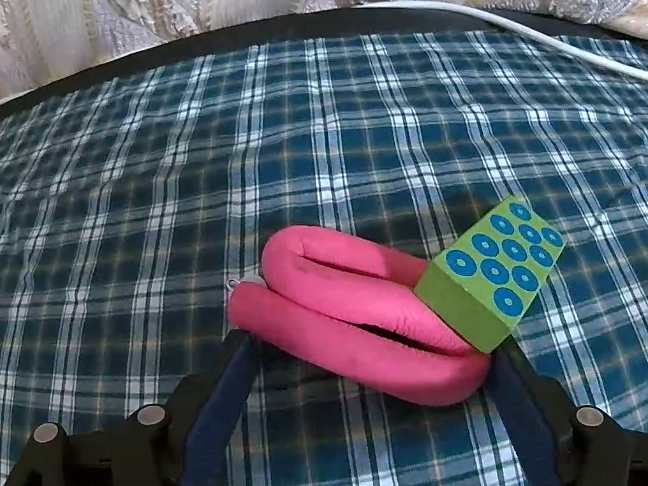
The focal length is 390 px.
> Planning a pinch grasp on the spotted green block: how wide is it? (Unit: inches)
1.1 inches.
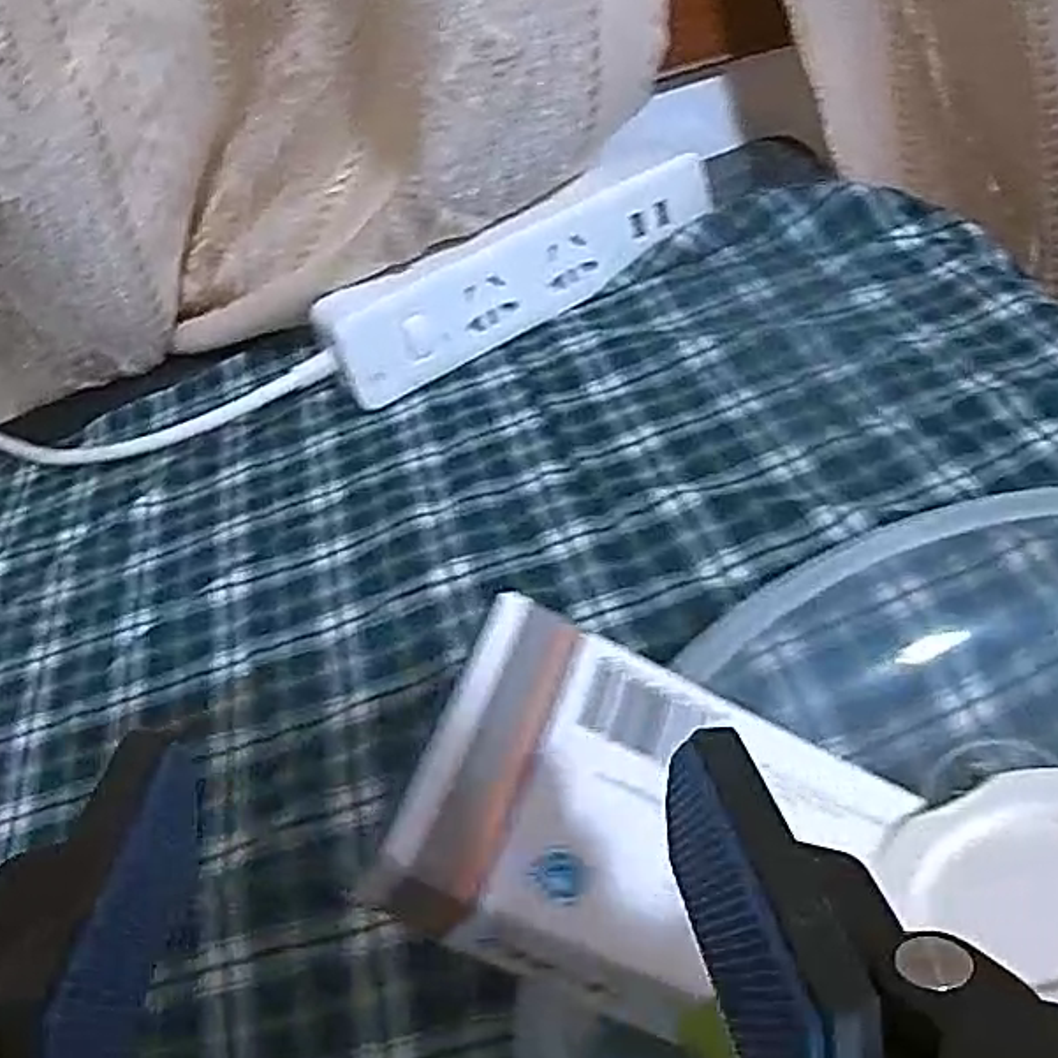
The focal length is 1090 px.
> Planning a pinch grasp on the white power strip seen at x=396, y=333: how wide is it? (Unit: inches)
1.9 inches.
